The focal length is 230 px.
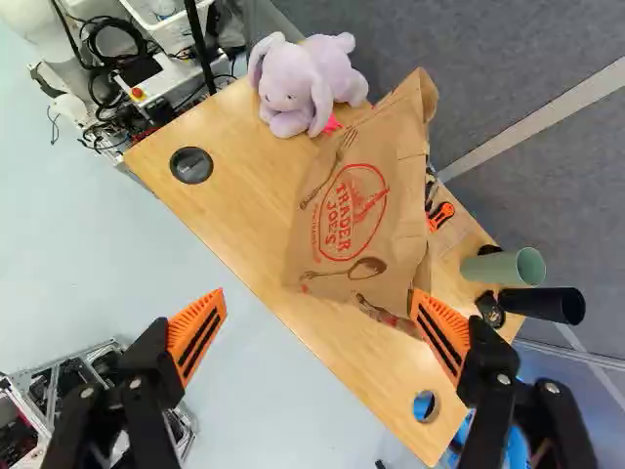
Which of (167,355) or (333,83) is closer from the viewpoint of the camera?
(167,355)

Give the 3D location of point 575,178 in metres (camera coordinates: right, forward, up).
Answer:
(0.540, 0.478, 0.139)

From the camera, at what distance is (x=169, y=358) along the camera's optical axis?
4.43 inches

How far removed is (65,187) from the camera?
108.0 cm

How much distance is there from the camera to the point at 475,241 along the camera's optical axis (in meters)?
0.707

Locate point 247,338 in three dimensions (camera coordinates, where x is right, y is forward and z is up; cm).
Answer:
(-36.6, 117.2, -47.4)

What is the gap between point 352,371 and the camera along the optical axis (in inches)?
22.50

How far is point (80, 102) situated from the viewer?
696 mm

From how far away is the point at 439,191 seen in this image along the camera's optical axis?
2.263ft

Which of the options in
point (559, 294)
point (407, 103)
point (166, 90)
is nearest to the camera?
point (407, 103)

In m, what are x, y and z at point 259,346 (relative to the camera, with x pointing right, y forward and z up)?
(-0.310, 1.180, -0.516)

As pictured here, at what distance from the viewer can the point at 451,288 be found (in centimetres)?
66.7

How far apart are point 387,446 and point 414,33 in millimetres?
1751

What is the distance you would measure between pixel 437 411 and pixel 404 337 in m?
0.216

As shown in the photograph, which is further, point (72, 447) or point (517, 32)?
point (517, 32)

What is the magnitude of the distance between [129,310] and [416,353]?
4.036ft

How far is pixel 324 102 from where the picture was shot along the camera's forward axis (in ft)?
1.618

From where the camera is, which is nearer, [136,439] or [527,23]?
[136,439]

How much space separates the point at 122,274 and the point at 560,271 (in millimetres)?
1671

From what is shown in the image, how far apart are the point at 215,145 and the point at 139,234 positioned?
2.795 feet

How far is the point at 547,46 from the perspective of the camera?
1.231ft

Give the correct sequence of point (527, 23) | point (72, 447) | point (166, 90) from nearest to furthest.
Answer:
point (72, 447)
point (527, 23)
point (166, 90)

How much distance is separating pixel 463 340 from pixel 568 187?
625 mm
